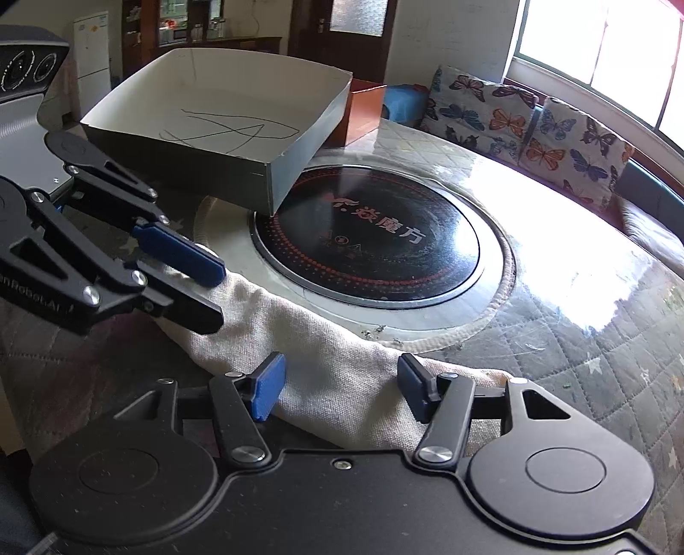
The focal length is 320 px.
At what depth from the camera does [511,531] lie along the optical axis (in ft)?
0.109

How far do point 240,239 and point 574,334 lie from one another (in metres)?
0.287

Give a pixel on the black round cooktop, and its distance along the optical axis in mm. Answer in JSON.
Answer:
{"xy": [372, 239], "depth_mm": 269}

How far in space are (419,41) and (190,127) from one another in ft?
6.207

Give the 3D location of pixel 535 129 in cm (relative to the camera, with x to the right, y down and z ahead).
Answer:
(103.6, -82.8, 135.2)

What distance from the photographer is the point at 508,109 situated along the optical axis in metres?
1.375

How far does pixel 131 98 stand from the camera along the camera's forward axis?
0.282m

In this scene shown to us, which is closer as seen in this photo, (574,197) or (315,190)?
(315,190)

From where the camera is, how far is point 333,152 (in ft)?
1.292

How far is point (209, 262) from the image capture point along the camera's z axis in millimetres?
174

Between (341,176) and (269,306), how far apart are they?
0.765 ft

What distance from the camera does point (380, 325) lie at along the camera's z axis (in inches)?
7.93

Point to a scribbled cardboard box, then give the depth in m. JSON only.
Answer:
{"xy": [222, 128], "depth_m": 0.321}

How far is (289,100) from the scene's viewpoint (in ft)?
1.122

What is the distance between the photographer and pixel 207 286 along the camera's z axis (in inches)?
7.04

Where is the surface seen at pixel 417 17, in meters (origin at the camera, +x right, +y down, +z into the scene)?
(0.454, -1.631, 1.418)

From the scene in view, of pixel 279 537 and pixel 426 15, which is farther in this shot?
pixel 426 15

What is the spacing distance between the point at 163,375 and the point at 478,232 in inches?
11.79

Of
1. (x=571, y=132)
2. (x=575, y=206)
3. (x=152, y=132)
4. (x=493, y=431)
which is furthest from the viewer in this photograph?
(x=571, y=132)
